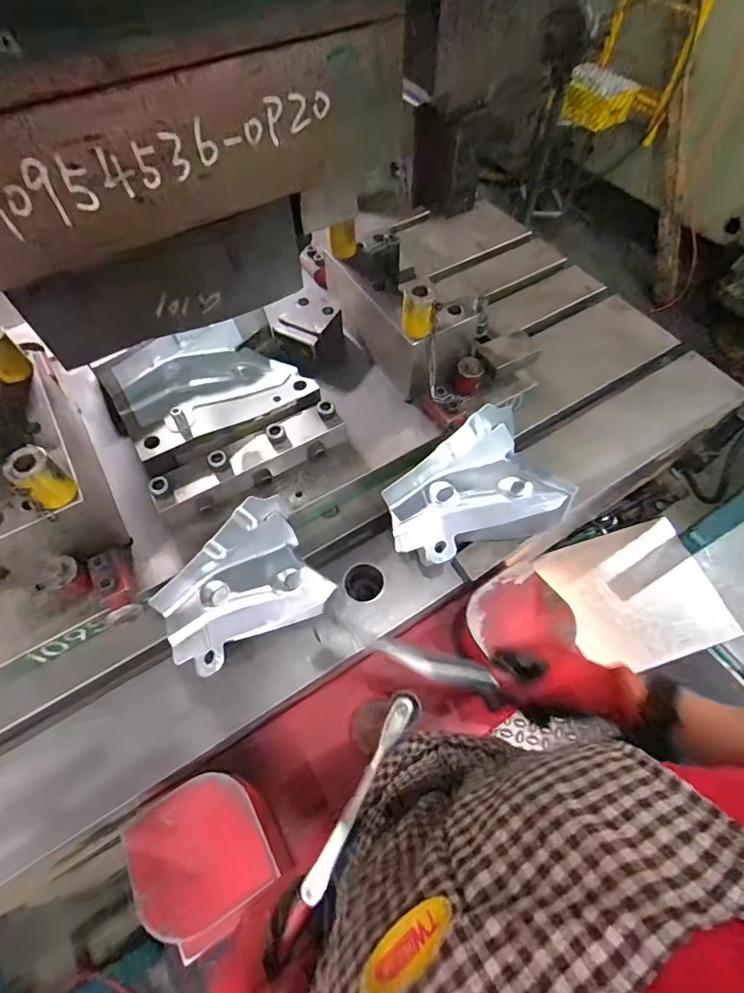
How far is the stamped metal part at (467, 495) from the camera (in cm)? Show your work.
Opposite edges: (396, 551), (516, 453)
Actual span parallel to the image plane ≈ 19.6 cm
Span in pixels = √((516 − 396)² + (551 − 453)²) = 155 px
Focal length ≈ 470 px
Depth = focal length × actual span / span in pixels = 470 × 19.6 / 155 = 59.4 cm
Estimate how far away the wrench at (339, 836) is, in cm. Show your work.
Opposite edges: (411, 695), (306, 905)
Actual span parallel to the image plane ≈ 20.2 cm
Span in pixels = √((411 − 306)² + (905 − 695)²) = 235 px
Depth = focal length × actual span / span in pixels = 470 × 20.2 / 235 = 40.4 cm
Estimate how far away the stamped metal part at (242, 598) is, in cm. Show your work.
Opposite edges: (175, 663), (318, 572)
Actual span parallel to the image plane ≈ 20.4 cm
Span in pixels = √((318 − 175)² + (663 − 572)²) = 169 px
Depth = focal length × actual span / span in pixels = 470 × 20.4 / 169 = 56.7 cm
